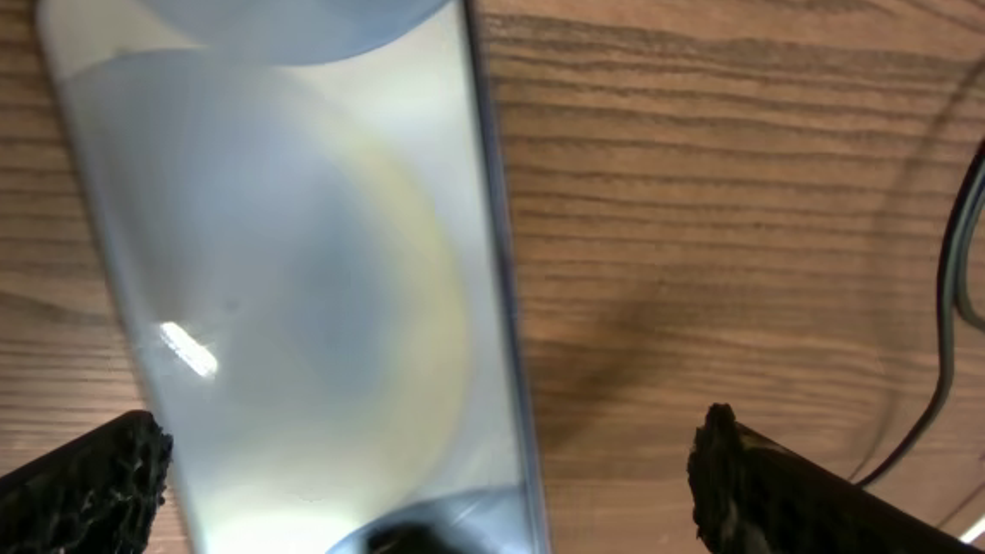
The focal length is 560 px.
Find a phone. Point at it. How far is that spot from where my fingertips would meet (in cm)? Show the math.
Where the fingertips would meet: at (431, 443), depth ~ 9.5 cm
Phone: at (265, 55), depth ~ 13.0 cm
Forward = object depth - fingertip depth = 13.0 - 9.5 = 3.5 cm
Right of the fingertips ~ -3.9 cm
Down from the fingertips ~ -7.8 cm
Straight-line distance = sqrt(forward**2 + right**2 + down**2) = sqrt(3.5**2 + (-3.9)**2 + (-7.8)**2) = 9.4 cm
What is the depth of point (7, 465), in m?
0.173
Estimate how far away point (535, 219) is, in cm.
17.3
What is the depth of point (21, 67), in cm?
12.0
